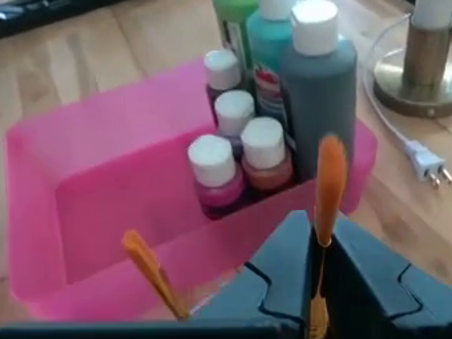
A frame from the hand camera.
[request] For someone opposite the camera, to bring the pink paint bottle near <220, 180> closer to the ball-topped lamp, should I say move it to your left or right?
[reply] Left.
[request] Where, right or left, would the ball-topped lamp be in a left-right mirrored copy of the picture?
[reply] Left.
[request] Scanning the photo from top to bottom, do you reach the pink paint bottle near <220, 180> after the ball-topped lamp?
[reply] Yes.
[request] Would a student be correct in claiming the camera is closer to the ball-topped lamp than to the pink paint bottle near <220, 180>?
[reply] No.
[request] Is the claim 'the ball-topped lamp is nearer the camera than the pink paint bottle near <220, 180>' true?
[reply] No.
